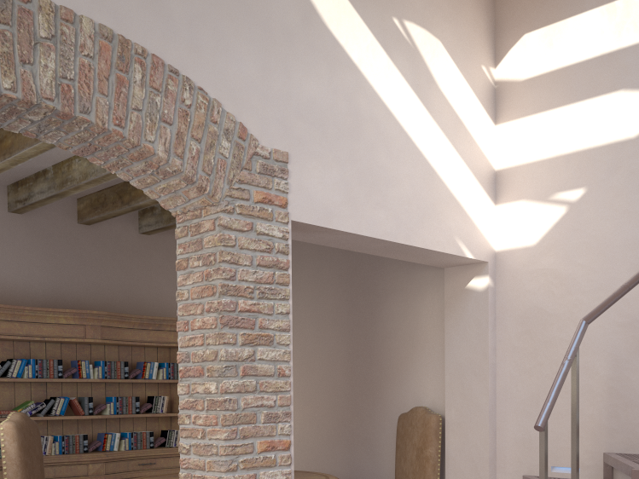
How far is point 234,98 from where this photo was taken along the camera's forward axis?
13.3 feet

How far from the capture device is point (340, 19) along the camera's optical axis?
4.66m

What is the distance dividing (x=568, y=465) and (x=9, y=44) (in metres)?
3.80

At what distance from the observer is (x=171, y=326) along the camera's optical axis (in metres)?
6.60

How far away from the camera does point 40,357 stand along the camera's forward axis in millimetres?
6081

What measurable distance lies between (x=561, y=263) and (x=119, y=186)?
326 centimetres

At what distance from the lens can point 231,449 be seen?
144 inches

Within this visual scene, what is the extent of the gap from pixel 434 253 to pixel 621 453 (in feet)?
5.71

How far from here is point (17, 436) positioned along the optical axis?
4622 millimetres

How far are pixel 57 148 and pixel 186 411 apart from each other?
7.26 feet

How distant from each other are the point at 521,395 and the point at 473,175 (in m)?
1.53

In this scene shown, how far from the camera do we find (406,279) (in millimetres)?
6022

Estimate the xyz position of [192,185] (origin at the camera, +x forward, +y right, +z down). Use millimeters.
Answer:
(3841, -588, -236)

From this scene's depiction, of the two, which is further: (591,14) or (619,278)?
(591,14)

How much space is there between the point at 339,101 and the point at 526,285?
1776 mm

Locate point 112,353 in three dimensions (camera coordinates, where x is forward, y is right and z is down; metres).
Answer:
(6.48, -1.70, 0.94)

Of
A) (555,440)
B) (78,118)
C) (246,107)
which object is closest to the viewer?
(78,118)

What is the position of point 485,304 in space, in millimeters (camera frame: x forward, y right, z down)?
(5341, 1145, 439)

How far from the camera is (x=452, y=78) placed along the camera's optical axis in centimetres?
533

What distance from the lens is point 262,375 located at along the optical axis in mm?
3872

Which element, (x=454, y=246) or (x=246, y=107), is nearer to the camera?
(x=246, y=107)

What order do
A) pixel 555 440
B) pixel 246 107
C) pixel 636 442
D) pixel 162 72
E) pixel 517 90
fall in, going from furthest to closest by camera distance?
pixel 517 90
pixel 555 440
pixel 636 442
pixel 246 107
pixel 162 72

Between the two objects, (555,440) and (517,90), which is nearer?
(555,440)
